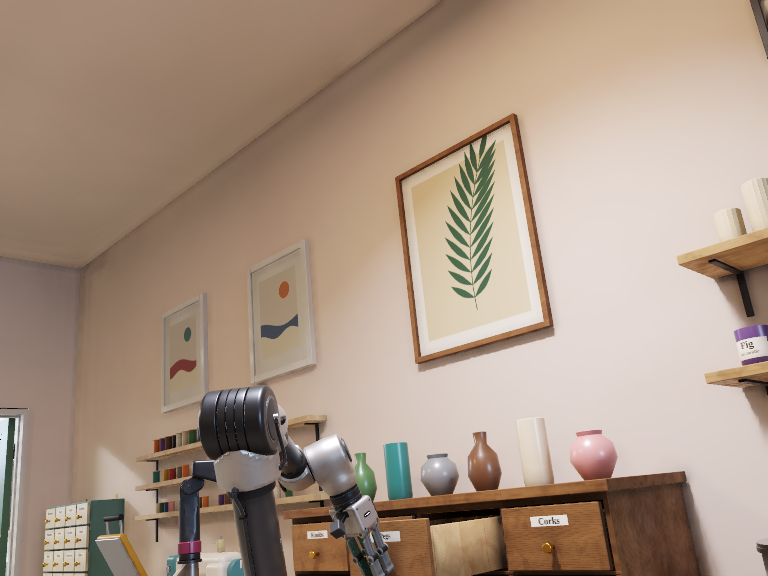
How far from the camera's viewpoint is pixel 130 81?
271.5 cm

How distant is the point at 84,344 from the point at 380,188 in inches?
107.47

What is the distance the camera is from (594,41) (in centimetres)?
195.8

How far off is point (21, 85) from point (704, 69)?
95.69 inches

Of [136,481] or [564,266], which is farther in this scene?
[136,481]

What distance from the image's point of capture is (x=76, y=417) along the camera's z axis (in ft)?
14.04

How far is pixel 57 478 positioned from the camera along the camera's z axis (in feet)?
13.55

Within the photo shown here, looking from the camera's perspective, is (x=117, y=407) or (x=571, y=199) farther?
(x=117, y=407)

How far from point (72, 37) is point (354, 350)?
4.946 feet

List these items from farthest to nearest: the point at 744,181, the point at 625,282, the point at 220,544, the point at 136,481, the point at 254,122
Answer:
the point at 136,481 > the point at 254,122 > the point at 220,544 > the point at 625,282 > the point at 744,181

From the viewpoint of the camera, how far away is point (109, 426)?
12.842 feet

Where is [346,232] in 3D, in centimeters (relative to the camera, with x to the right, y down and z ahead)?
(-14.4, -21.4, 263.5)

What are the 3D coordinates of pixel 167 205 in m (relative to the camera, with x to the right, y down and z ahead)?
(-1.198, -0.457, 3.788)

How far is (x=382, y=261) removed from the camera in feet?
8.09

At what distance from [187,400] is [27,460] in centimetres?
148.0

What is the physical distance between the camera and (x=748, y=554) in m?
1.49

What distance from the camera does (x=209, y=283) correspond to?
3332 millimetres

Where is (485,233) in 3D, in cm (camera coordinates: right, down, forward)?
(31.6, -17.0, 213.0)

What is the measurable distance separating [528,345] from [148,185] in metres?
2.39

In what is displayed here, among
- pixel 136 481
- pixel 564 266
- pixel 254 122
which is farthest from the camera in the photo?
pixel 136 481

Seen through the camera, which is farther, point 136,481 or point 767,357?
point 136,481

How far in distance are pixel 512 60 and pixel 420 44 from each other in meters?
0.45

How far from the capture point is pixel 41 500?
4.04 meters
